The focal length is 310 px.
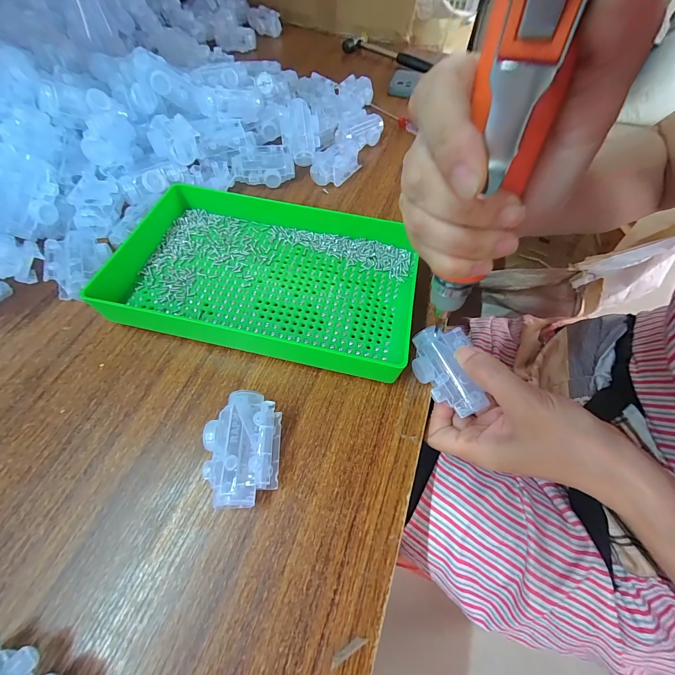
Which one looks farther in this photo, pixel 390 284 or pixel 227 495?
pixel 390 284

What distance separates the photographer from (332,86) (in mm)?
442

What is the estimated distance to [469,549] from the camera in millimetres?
252

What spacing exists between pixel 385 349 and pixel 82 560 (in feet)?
0.75

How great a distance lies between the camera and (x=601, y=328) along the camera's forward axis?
0.33 m

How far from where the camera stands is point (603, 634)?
236 millimetres

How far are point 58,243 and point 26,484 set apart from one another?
19.0cm

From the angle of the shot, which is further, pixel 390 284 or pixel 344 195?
pixel 344 195

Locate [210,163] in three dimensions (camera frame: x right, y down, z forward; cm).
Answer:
(-13.8, -18.9, 33.9)

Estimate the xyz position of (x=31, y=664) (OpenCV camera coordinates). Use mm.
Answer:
(-146, 156, 148)

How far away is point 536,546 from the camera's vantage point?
0.793 feet

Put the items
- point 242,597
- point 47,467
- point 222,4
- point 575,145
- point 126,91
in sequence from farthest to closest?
point 222,4 > point 126,91 > point 47,467 > point 242,597 > point 575,145

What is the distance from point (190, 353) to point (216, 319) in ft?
0.11

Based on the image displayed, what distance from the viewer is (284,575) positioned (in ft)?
0.59

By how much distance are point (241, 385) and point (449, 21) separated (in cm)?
82.0

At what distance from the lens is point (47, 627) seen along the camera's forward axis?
164mm

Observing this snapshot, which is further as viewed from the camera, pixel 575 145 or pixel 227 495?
pixel 227 495

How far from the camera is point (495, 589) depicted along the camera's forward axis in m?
0.25

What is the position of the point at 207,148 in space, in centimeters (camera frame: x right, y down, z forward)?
(-14.3, -20.8, 34.1)

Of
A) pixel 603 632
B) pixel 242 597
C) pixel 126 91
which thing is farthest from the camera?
pixel 126 91

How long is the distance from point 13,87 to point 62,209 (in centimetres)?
11.2

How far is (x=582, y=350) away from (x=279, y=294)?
31.4cm

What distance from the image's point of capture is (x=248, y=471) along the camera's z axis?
18.0 centimetres
